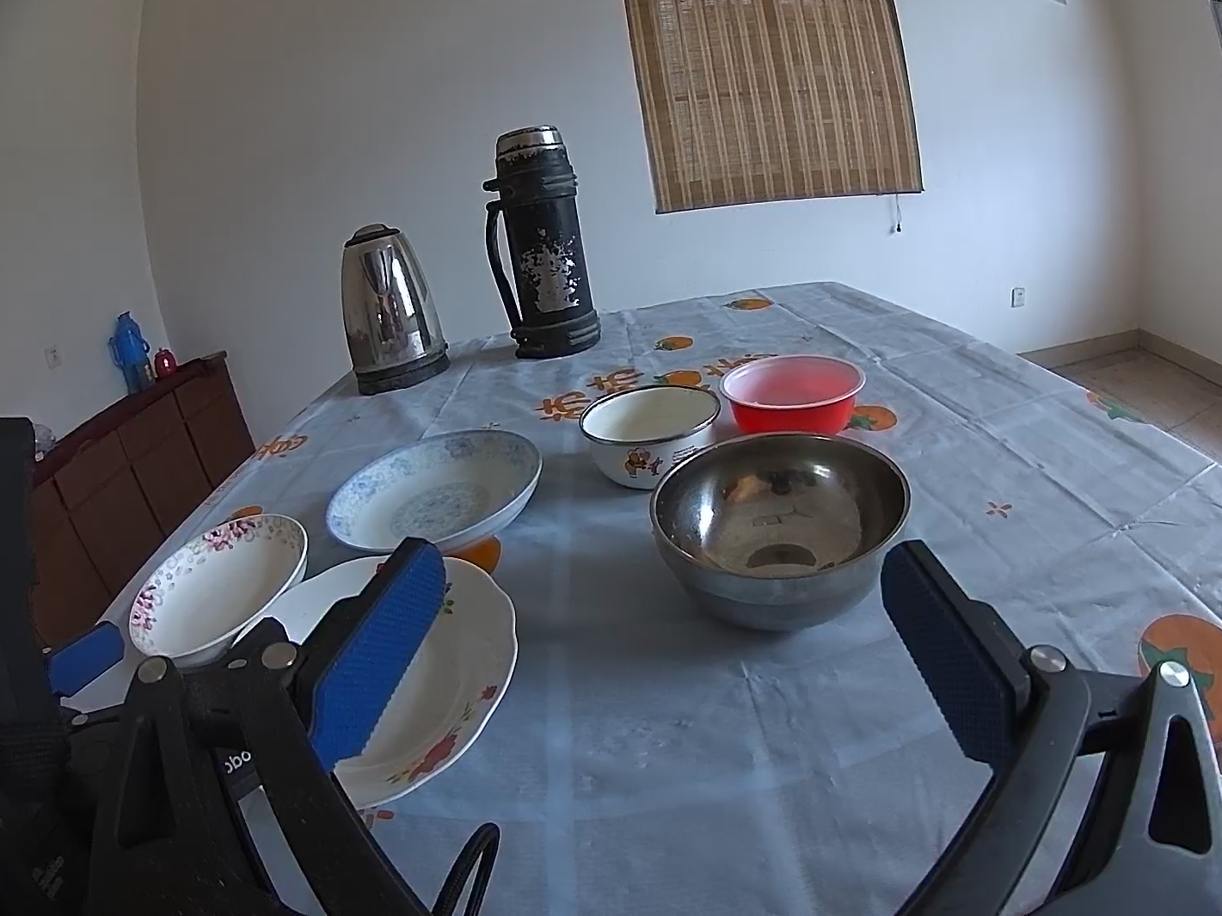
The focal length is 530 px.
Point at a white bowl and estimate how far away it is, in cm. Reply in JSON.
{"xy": [672, 413], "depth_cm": 44.2}
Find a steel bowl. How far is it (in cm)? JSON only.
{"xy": [773, 529], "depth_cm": 28.0}
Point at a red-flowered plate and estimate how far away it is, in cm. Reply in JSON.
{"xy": [457, 677], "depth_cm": 22.0}
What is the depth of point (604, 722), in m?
0.201
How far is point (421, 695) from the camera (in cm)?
21.4
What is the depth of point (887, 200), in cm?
203.4
